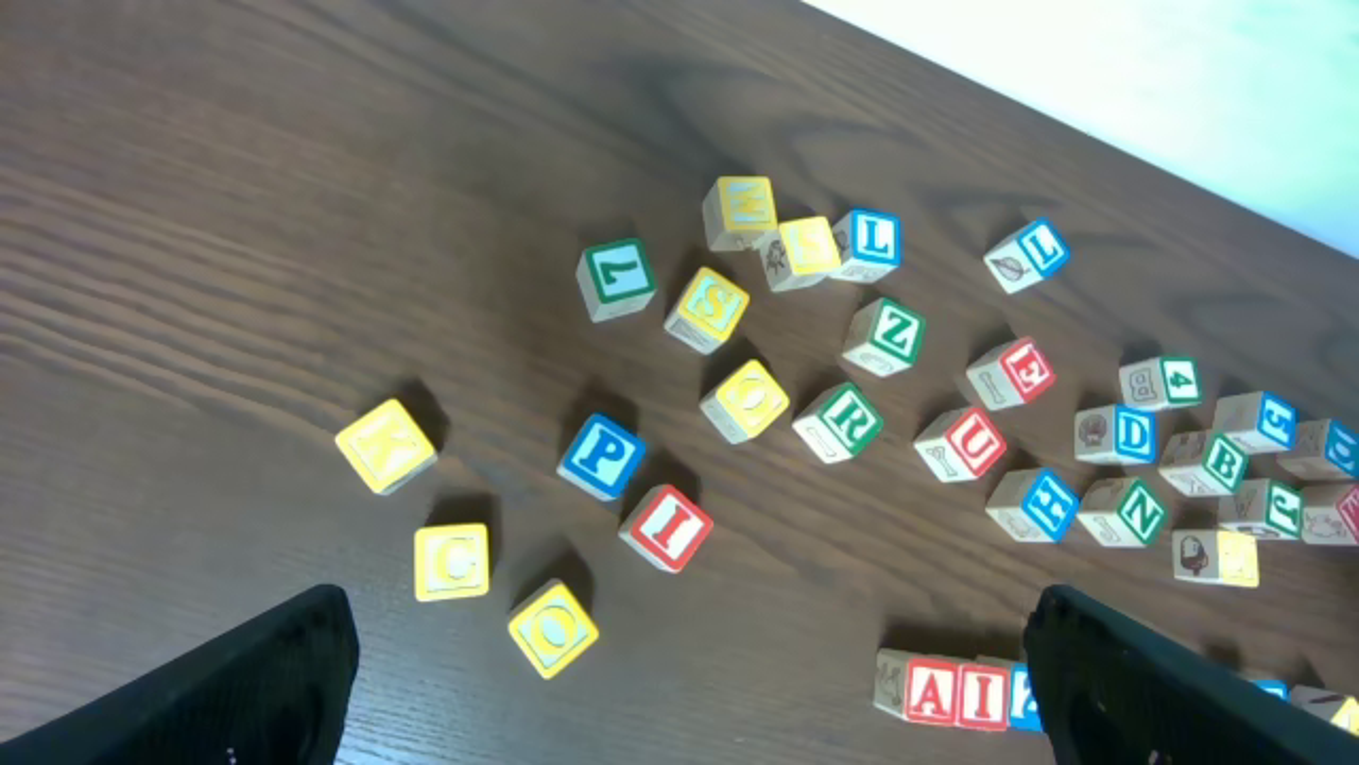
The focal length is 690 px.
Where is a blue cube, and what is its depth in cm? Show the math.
Position in the image: (601, 460)
Endpoints: (583, 490), (623, 427)
Size in the image = √((623 − 583)² + (490 − 427)²) = 75 px
Actual size ≈ 3.4 cm
Depth = focal length × actual size ÷ size in the image = 690 × 3.4 ÷ 75 = 31.3 cm
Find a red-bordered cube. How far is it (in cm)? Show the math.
Position in the image: (667, 528)
Endpoints: (639, 506), (695, 551)
Size in the image = √((695 − 639)² + (551 − 506)²) = 72 px
Actual size ≈ 3.4 cm
Depth = focal length × actual size ÷ size in the image = 690 × 3.4 ÷ 72 = 32.6 cm
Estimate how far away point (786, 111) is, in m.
0.42
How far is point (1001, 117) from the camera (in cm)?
46.7
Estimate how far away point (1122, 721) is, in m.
0.07
